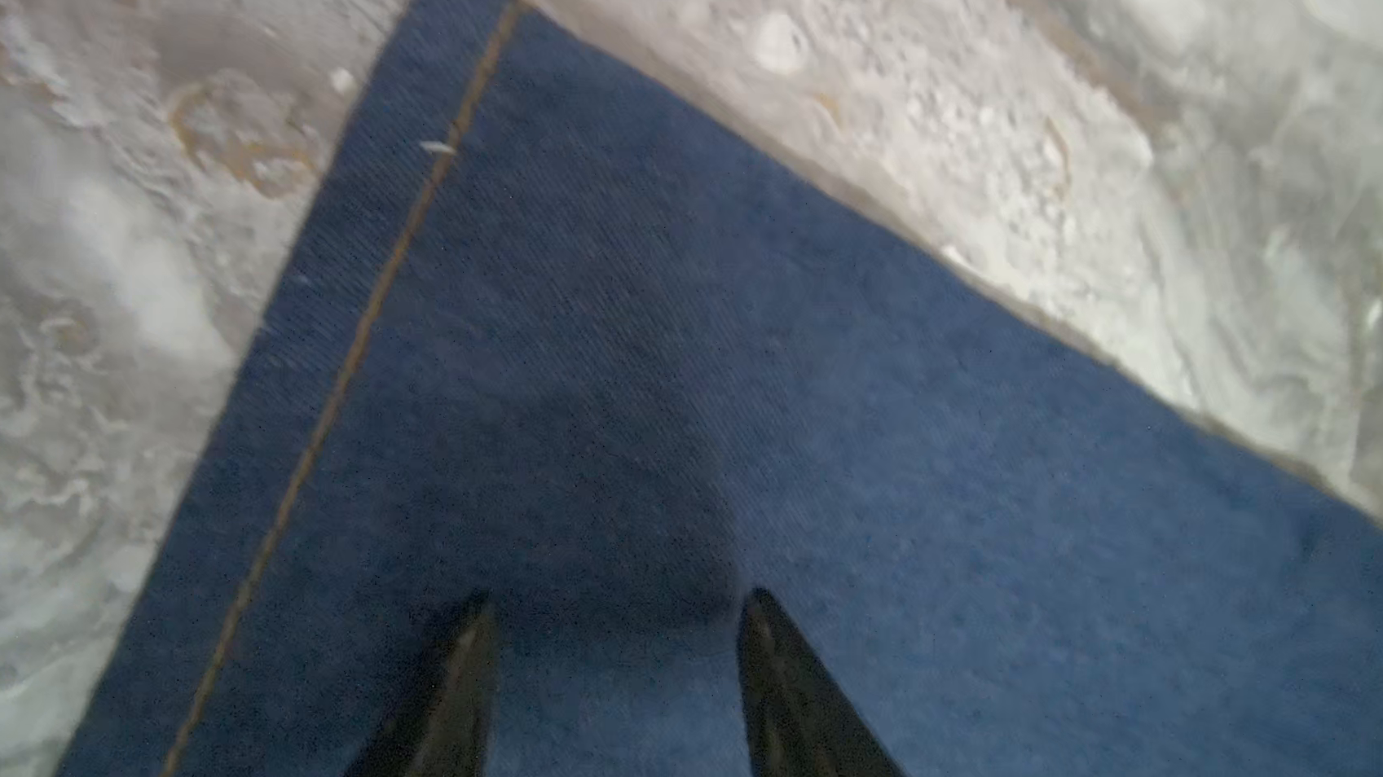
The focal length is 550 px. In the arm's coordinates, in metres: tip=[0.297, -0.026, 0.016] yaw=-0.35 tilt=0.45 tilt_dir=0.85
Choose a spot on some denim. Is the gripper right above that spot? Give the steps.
Denim: pixel (693, 357)
Going straight down, the gripper lands at: (602, 604)
Gap right in the image ≈ 0.017 m
Gap up in the image ≈ 0.043 m
Image right, in the arm's axes = (cos(yaw), sin(yaw)) = (cos(-0.35), sin(-0.35)) = (0.939, -0.343)
Image up, in the arm's axes = (-sin(yaw), cos(yaw)) = (0.343, 0.939)
Move = gap right × image right + gap up × image up = 0.017 × (0.939, -0.343) + 0.043 × (0.343, 0.939) = (0.031, 0.035) m
New position = tip + move = (0.297, -0.026) + (0.031, 0.035) = (0.328, 0.009) m
Distance to move = √(0.031² + 0.035²) = 0.047 m
Lined up (within 0.02 m)? 0.047 ≥ 0.02, so no
